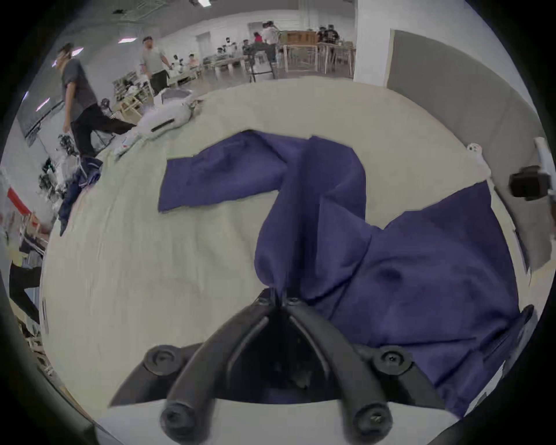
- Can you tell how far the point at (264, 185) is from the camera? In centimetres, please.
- 19.5 cm, roughly.
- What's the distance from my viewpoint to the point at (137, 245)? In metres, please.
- 0.170 m.
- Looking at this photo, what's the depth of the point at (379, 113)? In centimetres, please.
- 32.1 cm from the camera.
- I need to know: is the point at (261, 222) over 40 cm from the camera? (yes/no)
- No.
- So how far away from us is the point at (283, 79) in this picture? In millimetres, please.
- 525 mm or so.
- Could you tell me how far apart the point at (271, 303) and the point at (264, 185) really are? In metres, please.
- I'd say 0.140 m.
